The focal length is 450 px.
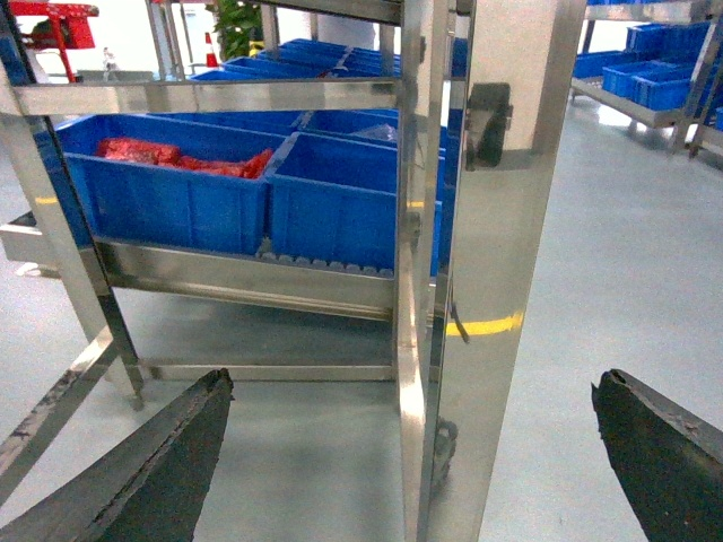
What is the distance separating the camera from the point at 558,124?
0.17 m

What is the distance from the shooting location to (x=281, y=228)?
91.3 centimetres

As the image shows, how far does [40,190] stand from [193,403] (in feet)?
2.63

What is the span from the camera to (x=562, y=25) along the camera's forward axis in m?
0.15

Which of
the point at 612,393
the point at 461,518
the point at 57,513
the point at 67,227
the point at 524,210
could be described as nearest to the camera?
the point at 57,513

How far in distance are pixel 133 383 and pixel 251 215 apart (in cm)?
42.0

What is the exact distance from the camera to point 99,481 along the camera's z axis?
0.227 ft

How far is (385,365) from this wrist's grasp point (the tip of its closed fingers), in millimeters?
900

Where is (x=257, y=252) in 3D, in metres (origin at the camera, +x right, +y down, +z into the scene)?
(-0.234, -0.062, 0.939)

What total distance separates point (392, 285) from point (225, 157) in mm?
573

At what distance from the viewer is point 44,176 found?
69.3cm

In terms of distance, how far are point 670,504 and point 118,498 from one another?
0.09 metres

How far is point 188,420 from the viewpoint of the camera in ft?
0.27

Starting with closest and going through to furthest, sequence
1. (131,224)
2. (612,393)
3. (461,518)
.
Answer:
(612,393)
(461,518)
(131,224)

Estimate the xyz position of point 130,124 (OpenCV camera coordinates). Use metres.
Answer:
(-0.590, -0.390, 1.109)

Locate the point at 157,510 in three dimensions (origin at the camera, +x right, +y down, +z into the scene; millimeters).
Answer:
(-36, 39, 76)

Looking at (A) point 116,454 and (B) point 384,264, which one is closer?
(A) point 116,454

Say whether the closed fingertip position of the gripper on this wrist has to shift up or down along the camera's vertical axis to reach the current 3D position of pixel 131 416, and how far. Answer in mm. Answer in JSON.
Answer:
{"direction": "down", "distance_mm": 259}

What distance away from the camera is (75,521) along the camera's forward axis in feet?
0.20

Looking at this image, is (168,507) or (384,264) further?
(384,264)

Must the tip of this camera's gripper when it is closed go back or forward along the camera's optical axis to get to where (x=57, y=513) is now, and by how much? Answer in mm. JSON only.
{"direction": "back", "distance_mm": 37}

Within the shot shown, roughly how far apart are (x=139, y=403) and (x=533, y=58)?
1015 millimetres

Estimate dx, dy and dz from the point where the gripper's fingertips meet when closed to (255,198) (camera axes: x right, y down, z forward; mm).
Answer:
(-228, -185, 771)

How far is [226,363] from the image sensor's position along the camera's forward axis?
3.283 ft

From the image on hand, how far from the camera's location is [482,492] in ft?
0.99

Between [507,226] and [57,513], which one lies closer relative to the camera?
[57,513]

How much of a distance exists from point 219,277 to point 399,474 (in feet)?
1.70
